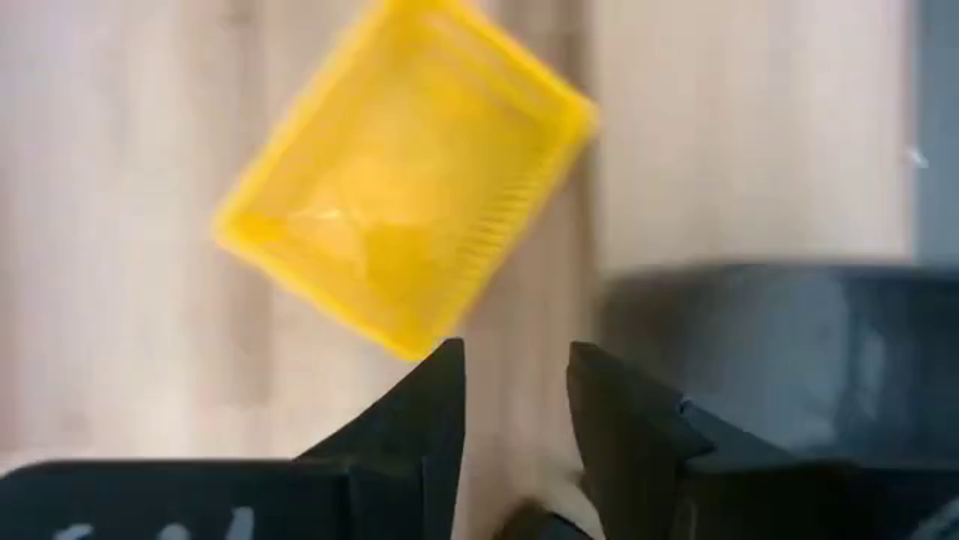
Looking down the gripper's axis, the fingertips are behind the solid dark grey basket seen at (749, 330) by 18.2 cm.
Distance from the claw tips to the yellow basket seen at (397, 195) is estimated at 19.4 cm.
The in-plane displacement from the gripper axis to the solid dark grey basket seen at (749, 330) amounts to 16.5 cm right and 8.8 cm down.
